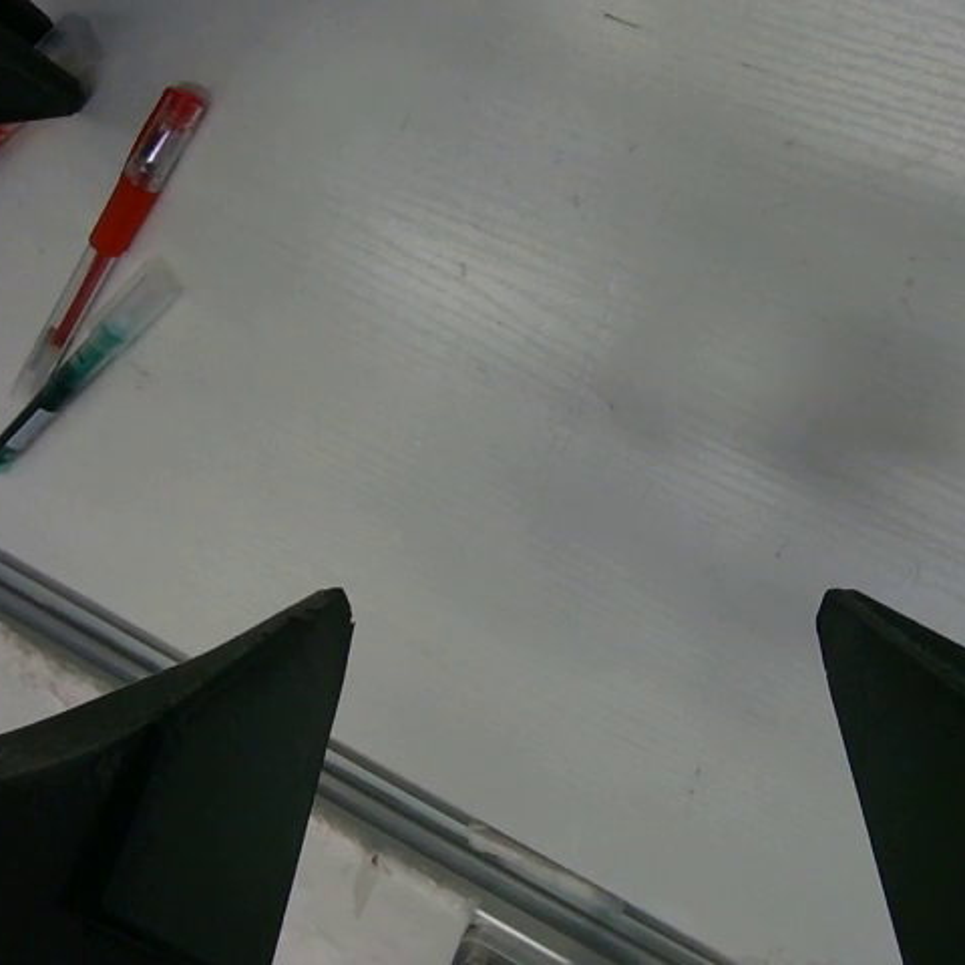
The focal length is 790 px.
TCP to the green pen at pixel <149, 292> along tool axis = 14.4 cm
fingers to the red pen at pixel <171, 121> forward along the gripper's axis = 16.0 cm
left or right from the jaws to the green pen at pixel <149, 292> = left
required lateral move for the red pen at pixel <171, 121> = left
